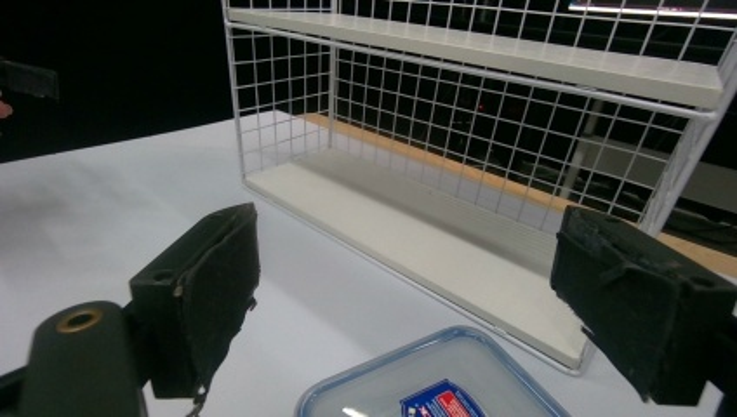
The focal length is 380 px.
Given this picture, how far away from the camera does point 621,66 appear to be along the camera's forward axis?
0.220 m

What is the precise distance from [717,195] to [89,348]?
1.681m

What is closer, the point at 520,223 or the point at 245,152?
the point at 520,223

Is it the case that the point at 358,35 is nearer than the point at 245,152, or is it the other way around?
the point at 358,35

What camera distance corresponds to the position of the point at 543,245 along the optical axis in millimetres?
382

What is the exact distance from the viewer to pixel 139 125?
84.7 centimetres

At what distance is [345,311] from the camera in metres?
0.305

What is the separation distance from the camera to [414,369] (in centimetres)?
26.3

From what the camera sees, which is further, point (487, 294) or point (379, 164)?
point (379, 164)

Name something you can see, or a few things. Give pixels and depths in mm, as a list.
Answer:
- box lid (435,386): 196 mm

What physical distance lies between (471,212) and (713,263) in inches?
10.67

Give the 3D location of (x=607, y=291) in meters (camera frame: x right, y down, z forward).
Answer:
(0.048, 0.017, 0.075)

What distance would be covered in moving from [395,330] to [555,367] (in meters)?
0.117

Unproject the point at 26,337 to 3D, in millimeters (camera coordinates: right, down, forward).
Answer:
(-236, 90, 260)

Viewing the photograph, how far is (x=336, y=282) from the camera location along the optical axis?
335 millimetres

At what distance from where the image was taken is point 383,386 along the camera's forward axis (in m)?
0.249

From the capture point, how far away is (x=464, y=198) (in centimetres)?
45.8

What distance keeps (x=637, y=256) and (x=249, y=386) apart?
239mm
